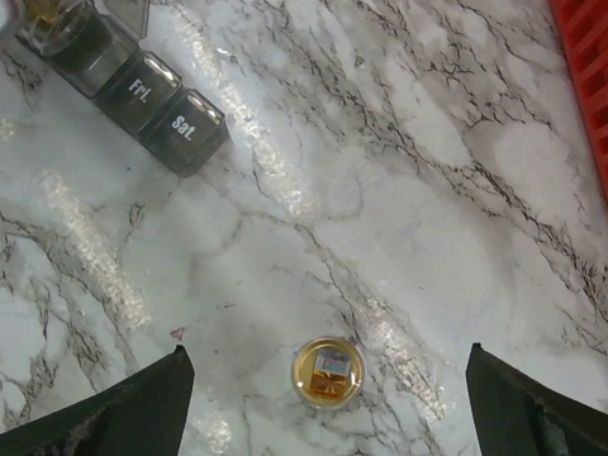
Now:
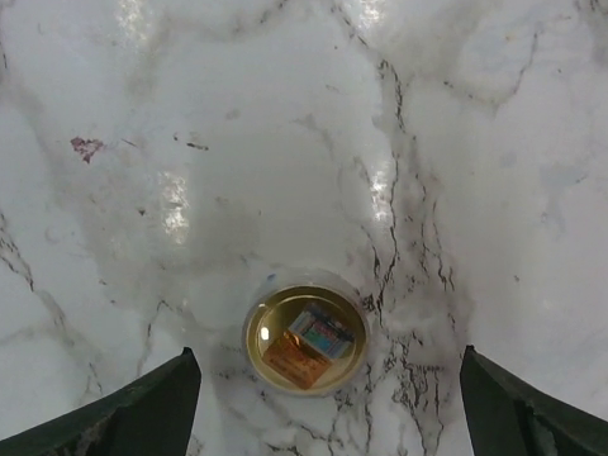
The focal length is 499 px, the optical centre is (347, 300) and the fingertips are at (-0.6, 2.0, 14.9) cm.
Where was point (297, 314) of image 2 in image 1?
[315, 359]
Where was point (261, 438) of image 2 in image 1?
[336, 454]
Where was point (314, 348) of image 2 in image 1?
[333, 373]
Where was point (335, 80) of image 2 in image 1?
[278, 243]
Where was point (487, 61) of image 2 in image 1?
[341, 199]
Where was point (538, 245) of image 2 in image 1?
[420, 265]
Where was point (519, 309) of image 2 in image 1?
[433, 302]
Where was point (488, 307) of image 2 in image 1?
[415, 310]
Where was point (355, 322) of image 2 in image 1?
[347, 350]
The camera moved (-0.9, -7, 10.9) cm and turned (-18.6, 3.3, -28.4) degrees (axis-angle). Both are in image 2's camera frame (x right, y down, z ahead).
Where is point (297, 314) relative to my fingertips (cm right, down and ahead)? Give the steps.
In image 1: (315, 359)
Lens distortion: small
Corrected for the turn = (315, 359) rotated by (18.6, -3.3, 28.4) degrees = (301, 171)
Parallax in y = 171 - 314 = -143 px
Pixels from centre = 171 - 300 = -129 px
Depth = (focal length × move down - pixels from centre × move ahead) / parallax = (499 × (-7) - (-129) × 10.9) / (-143) = (-3493 - (-1406.1)) / (-143) = -2086.9 / (-143) = 14.6 cm
Right of the camera = (x - centre x) × depth / focal length = (297 - 347) × 14.6 / 499 = -1.5 cm
Down from the camera = (y - centre y) × depth / focal length = (314 - 300) × 14.6 / 499 = 0.4 cm
From the fingertips = (right, down, depth) - fingertips = (-1.5, 0.4, 14.6) - (-0.6, 2.0, 14.9) = (-0.9, -1.6, -0.3) cm
Between the fingers? maybe
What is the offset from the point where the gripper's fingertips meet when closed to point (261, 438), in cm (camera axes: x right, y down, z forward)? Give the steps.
In image 1: (336, 454)
Lens distortion: small
Corrected for the turn = (336, 454) rotated by (18.6, -3.3, 28.4) degrees = (278, 264)
Parallax in y = 264 - 438 = -174 px
Pixels from centre = 264 - 300 = -36 px
Depth = (focal length × move down - pixels from centre × move ahead) / parallax = (499 × (-7) - (-36) × 10.9) / (-174) = (-3493 - (-392.4)) / (-174) = -3100.6 / (-174) = 17.8 cm
Right of the camera = (x - centre x) × depth / focal length = (261 - 347) × 17.8 / 499 = -3.1 cm
Down from the camera = (y - centre y) × depth / focal length = (438 - 300) × 17.8 / 499 = 4.9 cm
From the fingertips = (right, down, depth) - fingertips = (-3.1, 4.9, 17.8) - (-0.6, 2.0, 14.9) = (-2.5, 2.9, 2.9) cm
Between the fingers? no
